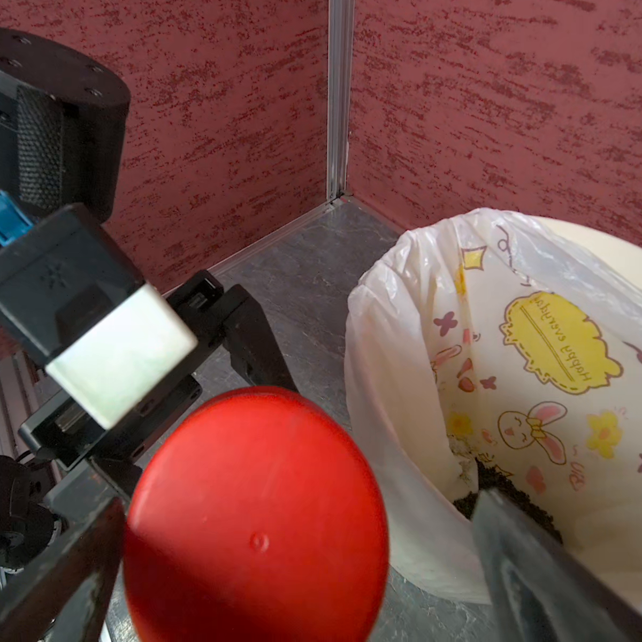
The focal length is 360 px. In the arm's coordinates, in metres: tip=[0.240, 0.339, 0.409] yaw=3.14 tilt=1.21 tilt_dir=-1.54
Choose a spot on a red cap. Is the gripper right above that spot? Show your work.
Red cap: at (257, 542)
Going straight down, the gripper lands at: (298, 519)
Offset right in the image ≈ -0.009 m
Offset up in the image ≈ -0.007 m
Image right, in the arm's axes = (cos(yaw), sin(yaw)) = (cos(3.14), sin(3.14)) = (-1.000, 0.002)
Image up, in the arm's axes = (-sin(yaw), cos(yaw)) = (-0.002, -1.000)
Move = offset right × image right + offset up × image up = -0.009 × (-1.000, 0.002) + (-0.007) × (-0.002, -1.000) = (0.009, 0.007) m
New position = tip + move = (0.240, 0.339) + (0.009, 0.007) = (0.249, 0.346) m
Distance to move = √(0.009² + 0.007²) = 0.011 m
Lined up (within 0.02 m)? 0.011 < 0.02, so yes
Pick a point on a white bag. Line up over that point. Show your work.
White bag: at (514, 359)
Going straight down, the gripper lands at: (298, 519)
Offset right in the image ≈ 0.190 m
Offset up in the image ≈ 0.175 m
Image right, in the arm's axes = (cos(yaw), sin(yaw)) = (cos(3.14), sin(3.14)) = (-1.000, 0.002)
Image up, in the arm's axes = (-sin(yaw), cos(yaw)) = (-0.002, -1.000)
Move = offset right × image right + offset up × image up = 0.190 × (-1.000, 0.002) + 0.175 × (-0.002, -1.000) = (-0.190, -0.175) m
New position = tip + move = (0.240, 0.339) + (-0.190, -0.175) = (0.050, 0.164) m
Distance to move = √((-0.190)² + (-0.175)²) = 0.258 m
Lined up before the move (within 0.02 m)? 0.258 ≥ 0.02, so no
